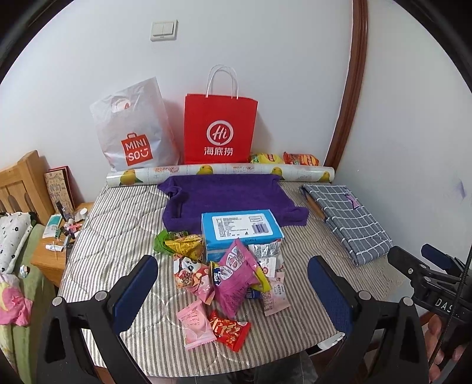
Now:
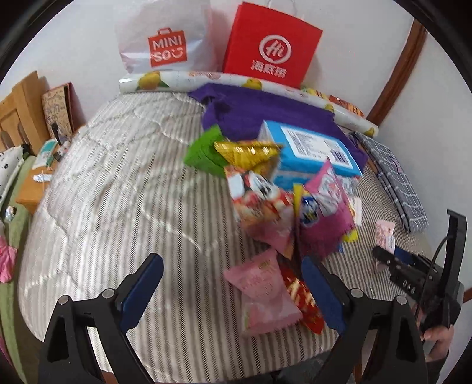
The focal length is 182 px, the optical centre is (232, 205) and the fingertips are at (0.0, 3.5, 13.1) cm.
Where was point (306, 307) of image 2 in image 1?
[222, 334]
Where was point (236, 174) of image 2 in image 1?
[177, 258]
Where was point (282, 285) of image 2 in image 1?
[206, 320]
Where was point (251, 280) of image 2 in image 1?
[188, 318]
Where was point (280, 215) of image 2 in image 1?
[202, 280]
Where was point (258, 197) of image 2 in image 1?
[186, 272]
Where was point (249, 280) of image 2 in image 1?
[187, 318]
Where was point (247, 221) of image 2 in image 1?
[181, 286]
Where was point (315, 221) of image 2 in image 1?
[221, 283]
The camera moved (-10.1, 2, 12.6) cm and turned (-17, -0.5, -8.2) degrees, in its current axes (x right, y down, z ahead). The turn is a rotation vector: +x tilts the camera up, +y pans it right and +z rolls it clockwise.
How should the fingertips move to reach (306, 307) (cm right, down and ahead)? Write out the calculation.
Match in image 1: (222, 334)
Lens distortion: too large to triangulate
Depth by eye ≈ 13.7 cm
Right of the camera ≈ 6.7 cm
Down from the camera ≈ 9.4 cm
From the fingertips = (right, down, depth) - fingertips = (6.7, 9.4, 13.7) - (0.0, 3.5, 13.1) = (6.7, 5.9, 0.6) cm
Between the fingers? no
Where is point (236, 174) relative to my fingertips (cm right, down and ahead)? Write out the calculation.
Match in image 1: (177, 258)
Lens distortion: too large to triangulate
Depth by eye ≈ 17.9 cm
Right of the camera = (x - centre x) × depth / focal length = (236 - 232) × 17.9 / 182 = 0.4 cm
Down from the camera = (y - centre y) × depth / focal length = (174 - 205) × 17.9 / 182 = -3.0 cm
From the fingertips = (right, down, depth) - fingertips = (0.4, -3.0, 17.9) - (0.0, 3.5, 13.1) = (0.4, -6.5, 4.8) cm
Between the fingers? no
